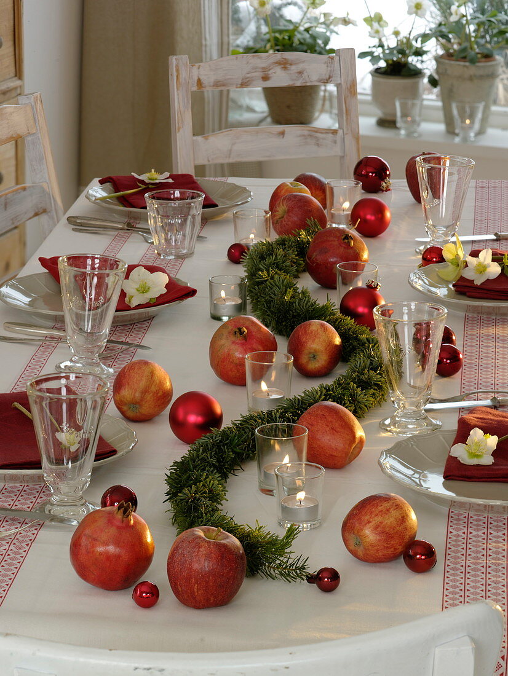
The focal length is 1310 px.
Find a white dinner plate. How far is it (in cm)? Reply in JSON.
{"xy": [213, 189], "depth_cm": 241.3}
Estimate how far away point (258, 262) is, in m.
1.85
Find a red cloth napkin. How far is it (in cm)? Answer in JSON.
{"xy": [122, 304], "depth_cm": 179.0}
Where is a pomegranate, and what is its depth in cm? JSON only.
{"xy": [112, 547], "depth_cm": 119.0}
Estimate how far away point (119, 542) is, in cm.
119.5
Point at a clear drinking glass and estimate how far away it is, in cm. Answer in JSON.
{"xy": [67, 435], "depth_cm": 126.2}
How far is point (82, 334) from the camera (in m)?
1.60
